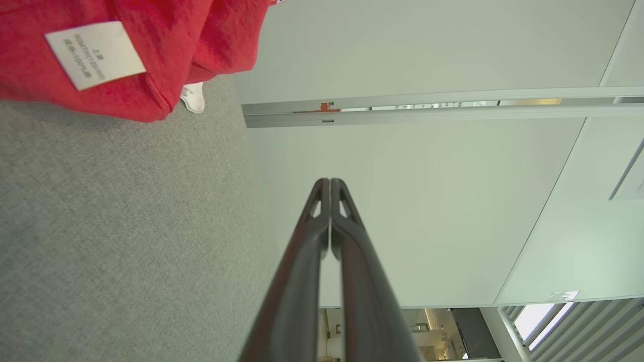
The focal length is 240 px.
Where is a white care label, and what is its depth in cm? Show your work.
Pixel: (92, 48)
Endpoints: (60, 63), (131, 42)
Size in the image = √((131 - 60)² + (63 - 42)²) = 74 px
Real size ≈ 3.2 cm
Distance from the camera = focal length · real size / size in the image = 240 · 3.2 / 74 = 10.4 cm
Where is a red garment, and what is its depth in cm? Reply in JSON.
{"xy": [193, 36], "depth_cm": 13.6}
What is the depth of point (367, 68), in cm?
63.0
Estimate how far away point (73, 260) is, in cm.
12.9
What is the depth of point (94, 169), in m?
0.143
